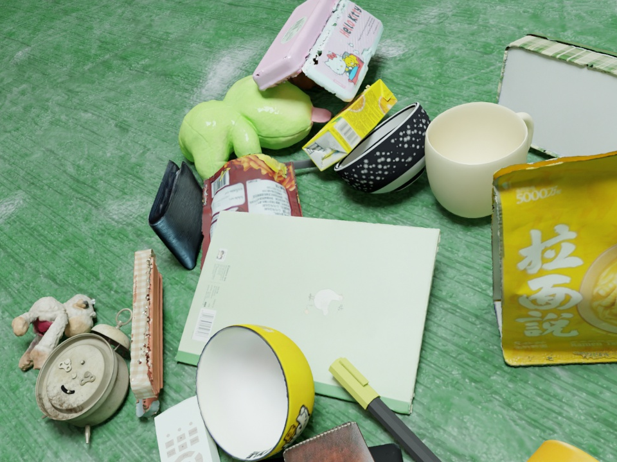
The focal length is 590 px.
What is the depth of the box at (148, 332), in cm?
63.6
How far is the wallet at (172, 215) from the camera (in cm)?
72.8
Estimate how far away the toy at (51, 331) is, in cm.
69.0
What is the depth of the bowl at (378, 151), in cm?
68.4
